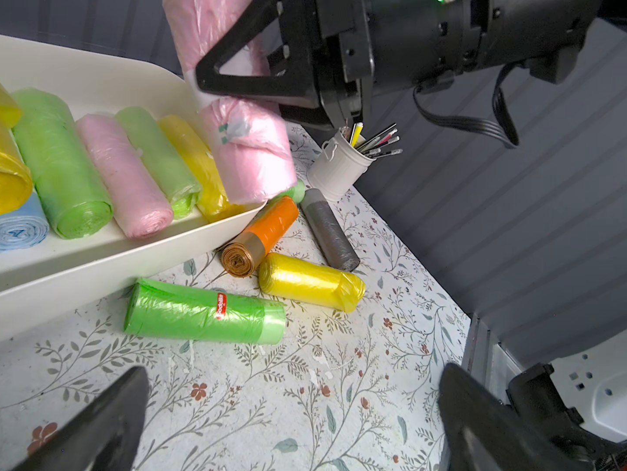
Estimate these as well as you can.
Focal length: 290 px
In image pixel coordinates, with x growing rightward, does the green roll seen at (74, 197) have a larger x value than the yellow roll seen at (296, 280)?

no

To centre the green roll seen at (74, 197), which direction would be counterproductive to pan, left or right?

right

